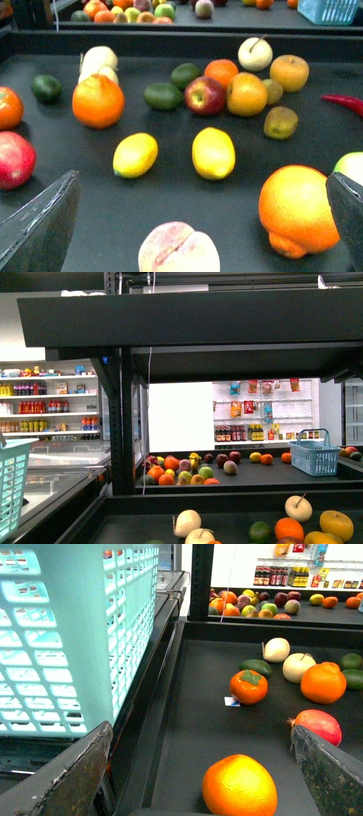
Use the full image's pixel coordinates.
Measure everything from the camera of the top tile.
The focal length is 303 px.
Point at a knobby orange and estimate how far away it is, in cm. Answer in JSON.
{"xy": [300, 210], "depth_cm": 31.9}
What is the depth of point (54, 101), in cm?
69.6
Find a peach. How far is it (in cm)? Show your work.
Position in the image: (179, 260)
Opposite edges: (138, 257), (218, 257)
Size in pixels = 218 - 138 = 80 px
Actual size ≈ 7.9 cm
Depth = focal length · actual size / size in pixels = 303 · 7.9 / 80 = 29.9 cm
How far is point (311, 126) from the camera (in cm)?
60.6
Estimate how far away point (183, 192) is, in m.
0.455
